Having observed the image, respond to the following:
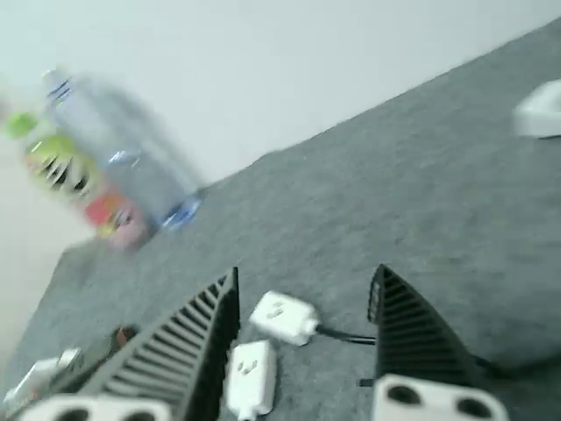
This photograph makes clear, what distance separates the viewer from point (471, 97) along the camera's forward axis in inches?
16.41

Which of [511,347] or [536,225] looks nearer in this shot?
[511,347]

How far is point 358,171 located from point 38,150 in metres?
0.358

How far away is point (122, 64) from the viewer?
1.537 ft

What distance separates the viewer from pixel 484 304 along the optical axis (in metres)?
0.264

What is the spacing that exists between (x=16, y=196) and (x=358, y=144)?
0.477m

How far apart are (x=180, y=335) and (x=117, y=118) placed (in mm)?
445

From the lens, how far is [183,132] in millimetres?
521

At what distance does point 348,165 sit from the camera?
0.432m

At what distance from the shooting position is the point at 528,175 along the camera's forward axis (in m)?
0.318

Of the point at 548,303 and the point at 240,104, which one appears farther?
the point at 240,104

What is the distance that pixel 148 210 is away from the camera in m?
0.510

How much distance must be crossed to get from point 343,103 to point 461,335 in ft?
1.069

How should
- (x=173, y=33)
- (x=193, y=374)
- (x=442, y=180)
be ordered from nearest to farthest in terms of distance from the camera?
(x=193, y=374), (x=442, y=180), (x=173, y=33)

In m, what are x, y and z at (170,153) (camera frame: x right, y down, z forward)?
(-0.148, -0.080, 0.539)

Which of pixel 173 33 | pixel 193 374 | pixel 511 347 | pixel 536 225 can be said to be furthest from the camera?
pixel 173 33

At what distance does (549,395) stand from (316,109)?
382 millimetres

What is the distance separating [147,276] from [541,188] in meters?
0.396

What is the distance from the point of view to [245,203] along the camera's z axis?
470mm

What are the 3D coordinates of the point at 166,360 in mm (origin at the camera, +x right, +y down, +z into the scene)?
(-24, 32, 87)

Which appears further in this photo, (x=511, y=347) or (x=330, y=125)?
(x=330, y=125)

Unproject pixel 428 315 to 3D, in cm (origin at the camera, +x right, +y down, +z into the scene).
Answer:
(3.7, 2.6, 10.0)

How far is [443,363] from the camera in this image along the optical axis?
0.084m
